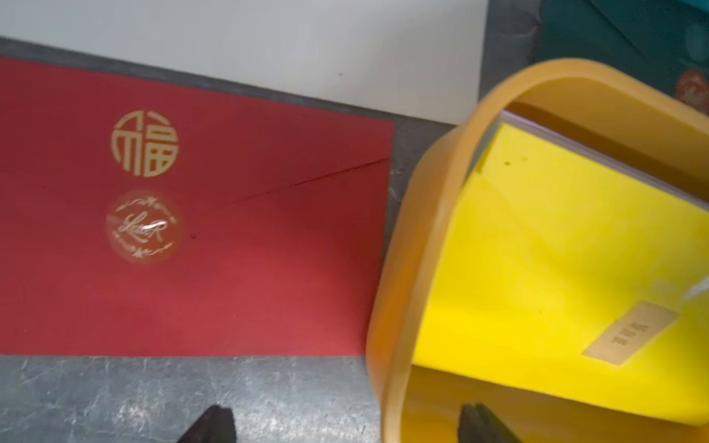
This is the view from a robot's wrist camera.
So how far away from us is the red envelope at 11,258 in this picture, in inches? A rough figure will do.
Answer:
5 inches from the camera.
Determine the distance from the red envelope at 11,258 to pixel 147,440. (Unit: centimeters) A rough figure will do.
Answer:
Looks like 9 centimeters.
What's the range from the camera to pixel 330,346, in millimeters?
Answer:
Its depth is about 171 millimeters.
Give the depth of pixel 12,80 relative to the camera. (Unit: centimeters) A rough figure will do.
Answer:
The camera is 13 centimeters from pixel 12,80.
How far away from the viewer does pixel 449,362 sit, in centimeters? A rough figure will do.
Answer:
Looks like 17 centimeters.
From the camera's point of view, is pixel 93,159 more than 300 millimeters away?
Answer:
no
